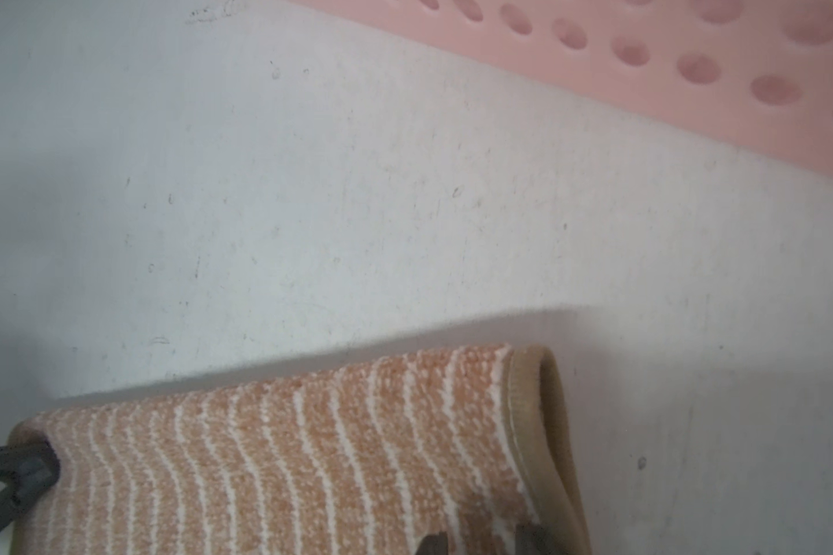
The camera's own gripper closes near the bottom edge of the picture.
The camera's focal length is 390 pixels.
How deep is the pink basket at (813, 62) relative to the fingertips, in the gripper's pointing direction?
15 millimetres

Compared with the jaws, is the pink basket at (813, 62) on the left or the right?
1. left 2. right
2. right

